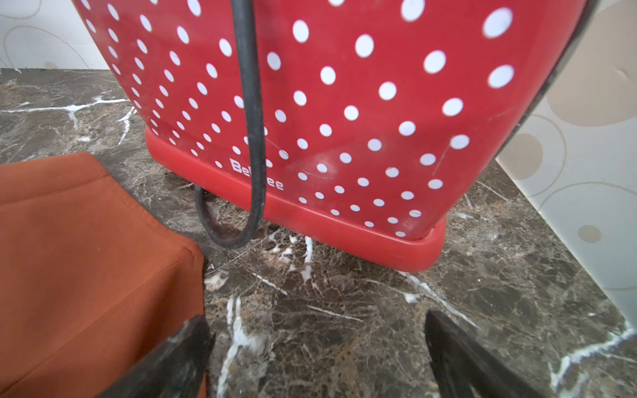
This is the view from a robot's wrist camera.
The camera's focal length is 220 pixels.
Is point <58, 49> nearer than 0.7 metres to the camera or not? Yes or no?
yes
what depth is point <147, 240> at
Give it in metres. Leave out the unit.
0.165
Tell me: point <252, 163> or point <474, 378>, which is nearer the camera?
point <474, 378>
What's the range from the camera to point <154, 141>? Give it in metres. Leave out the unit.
0.193
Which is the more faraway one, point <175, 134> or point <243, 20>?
point <175, 134>
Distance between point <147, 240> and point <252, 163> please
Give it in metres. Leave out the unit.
0.126
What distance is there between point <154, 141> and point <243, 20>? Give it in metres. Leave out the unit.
0.170
